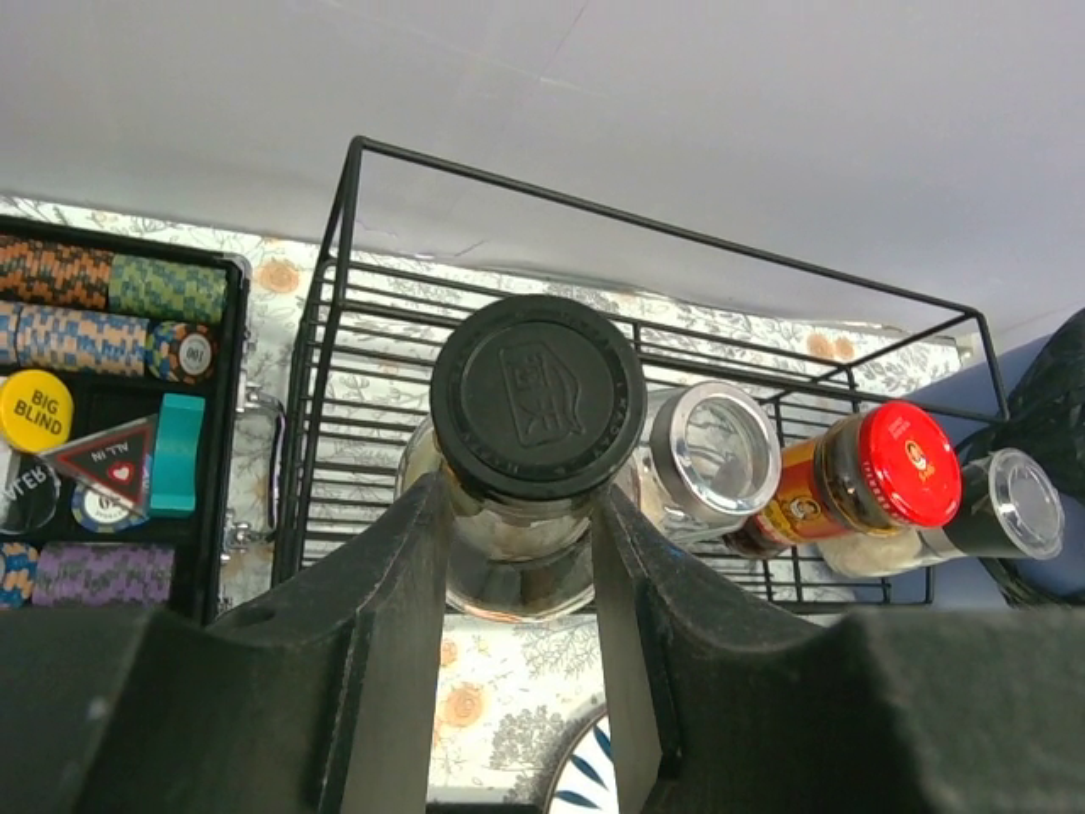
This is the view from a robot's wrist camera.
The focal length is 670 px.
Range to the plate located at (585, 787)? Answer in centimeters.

48.6

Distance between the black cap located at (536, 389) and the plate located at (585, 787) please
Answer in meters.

0.475

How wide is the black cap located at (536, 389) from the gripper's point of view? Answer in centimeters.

3.3

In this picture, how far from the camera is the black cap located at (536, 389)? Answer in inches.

4.1

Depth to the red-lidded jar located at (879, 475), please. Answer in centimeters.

32.1

